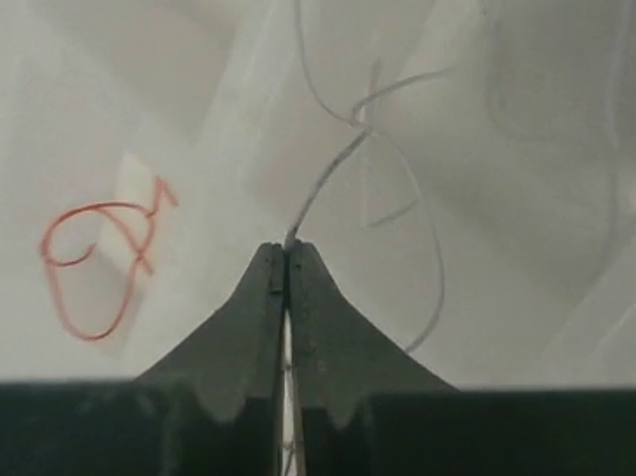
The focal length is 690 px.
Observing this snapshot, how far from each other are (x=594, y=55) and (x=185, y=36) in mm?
165

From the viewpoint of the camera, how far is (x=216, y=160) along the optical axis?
22.0 cm

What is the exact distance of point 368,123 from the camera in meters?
0.26

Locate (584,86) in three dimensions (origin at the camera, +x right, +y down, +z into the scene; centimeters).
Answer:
(8.6, -4.9, 22.0)

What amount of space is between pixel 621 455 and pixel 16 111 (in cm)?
29.7

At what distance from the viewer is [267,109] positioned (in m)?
0.21

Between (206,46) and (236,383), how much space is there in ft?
0.77

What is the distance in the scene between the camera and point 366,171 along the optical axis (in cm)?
26.9

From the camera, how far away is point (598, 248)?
23.4 centimetres

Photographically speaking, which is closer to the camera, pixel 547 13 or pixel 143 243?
pixel 547 13

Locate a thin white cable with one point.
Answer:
(329, 167)

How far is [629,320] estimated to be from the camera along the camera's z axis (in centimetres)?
16.3

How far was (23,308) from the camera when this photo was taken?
474 millimetres

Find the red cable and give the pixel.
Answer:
[99,264]

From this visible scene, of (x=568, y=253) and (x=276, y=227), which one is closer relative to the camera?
(x=276, y=227)

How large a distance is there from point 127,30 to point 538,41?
0.16 meters

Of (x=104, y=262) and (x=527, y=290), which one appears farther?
(x=104, y=262)

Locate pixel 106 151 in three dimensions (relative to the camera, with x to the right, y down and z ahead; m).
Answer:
(-0.110, -0.045, 0.351)

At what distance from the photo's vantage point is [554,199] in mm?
237
